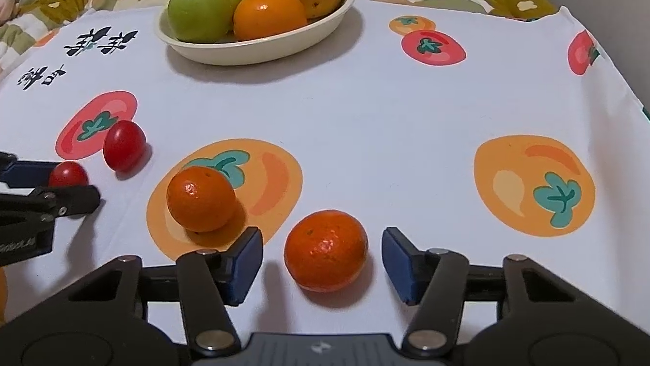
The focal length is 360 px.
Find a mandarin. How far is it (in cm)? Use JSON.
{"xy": [325, 250], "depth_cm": 14.7}
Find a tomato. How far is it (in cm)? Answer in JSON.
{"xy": [123, 142], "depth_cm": 21.6}
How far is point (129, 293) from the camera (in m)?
0.070
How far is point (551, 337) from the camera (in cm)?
5.0
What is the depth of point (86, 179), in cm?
20.7
